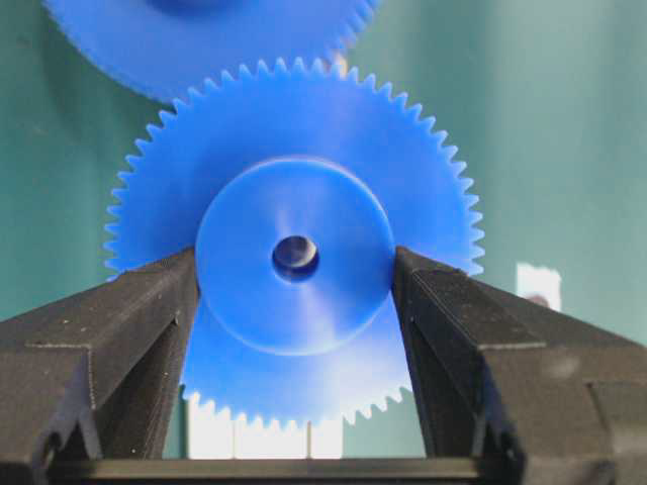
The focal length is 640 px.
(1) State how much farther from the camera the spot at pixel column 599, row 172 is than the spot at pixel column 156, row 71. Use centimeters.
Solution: 3.8 cm.
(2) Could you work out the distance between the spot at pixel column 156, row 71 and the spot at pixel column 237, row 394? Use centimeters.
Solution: 10.3 cm.
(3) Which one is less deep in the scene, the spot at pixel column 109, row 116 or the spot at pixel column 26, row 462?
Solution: The spot at pixel column 26, row 462.
